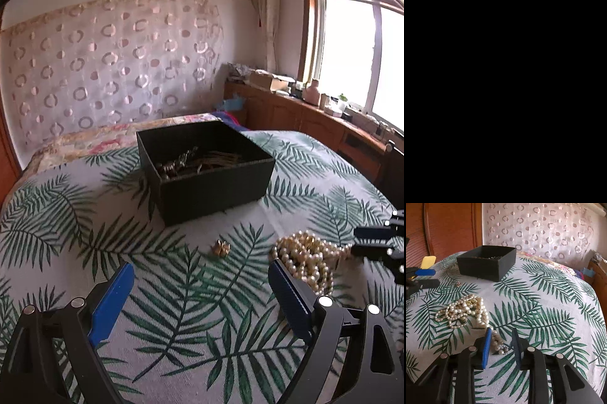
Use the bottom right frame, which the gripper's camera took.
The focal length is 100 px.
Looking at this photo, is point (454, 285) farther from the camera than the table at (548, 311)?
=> Yes.
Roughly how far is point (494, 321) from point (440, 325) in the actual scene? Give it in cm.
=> I'd say 9.5 centimetres.
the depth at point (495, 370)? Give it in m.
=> It's 0.097 metres away.
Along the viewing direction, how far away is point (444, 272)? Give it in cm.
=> Around 26.3 centimetres.
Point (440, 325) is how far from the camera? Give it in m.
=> About 0.133 metres from the camera.
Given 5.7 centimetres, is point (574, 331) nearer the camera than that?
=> No.
